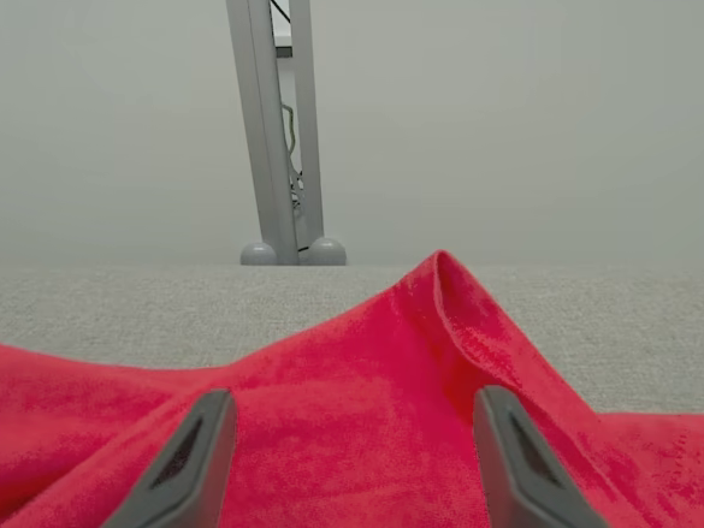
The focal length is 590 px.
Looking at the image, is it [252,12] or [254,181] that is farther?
[254,181]

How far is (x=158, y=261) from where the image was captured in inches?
25.57

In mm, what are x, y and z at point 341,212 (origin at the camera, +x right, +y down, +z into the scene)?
(-12, -51, 621)

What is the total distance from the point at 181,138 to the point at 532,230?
355 mm

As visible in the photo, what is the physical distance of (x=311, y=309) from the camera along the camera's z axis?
285 mm

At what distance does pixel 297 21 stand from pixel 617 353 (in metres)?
0.42

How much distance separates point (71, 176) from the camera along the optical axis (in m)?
0.61

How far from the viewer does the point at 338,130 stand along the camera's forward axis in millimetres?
585

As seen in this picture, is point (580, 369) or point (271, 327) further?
point (271, 327)

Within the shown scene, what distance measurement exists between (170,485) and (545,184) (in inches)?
22.09

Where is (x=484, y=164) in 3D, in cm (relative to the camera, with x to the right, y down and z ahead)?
(12.4, -9.3, 58.6)

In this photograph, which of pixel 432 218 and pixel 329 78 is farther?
pixel 432 218

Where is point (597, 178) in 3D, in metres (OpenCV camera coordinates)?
(0.232, -0.080, 0.584)

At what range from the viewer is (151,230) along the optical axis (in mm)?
635

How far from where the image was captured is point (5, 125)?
0.59 meters

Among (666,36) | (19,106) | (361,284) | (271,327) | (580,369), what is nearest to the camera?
(580,369)

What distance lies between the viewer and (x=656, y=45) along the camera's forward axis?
0.53 metres

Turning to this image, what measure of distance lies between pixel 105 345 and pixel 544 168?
456mm

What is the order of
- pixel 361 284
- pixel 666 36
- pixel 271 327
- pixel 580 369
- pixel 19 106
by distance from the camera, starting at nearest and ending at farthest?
pixel 580 369 → pixel 271 327 → pixel 361 284 → pixel 666 36 → pixel 19 106

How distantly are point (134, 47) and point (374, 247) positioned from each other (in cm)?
28.9

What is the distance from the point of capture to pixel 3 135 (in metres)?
0.60

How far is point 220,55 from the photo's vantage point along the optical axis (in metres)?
0.56

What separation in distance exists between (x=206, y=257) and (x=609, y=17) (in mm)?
434
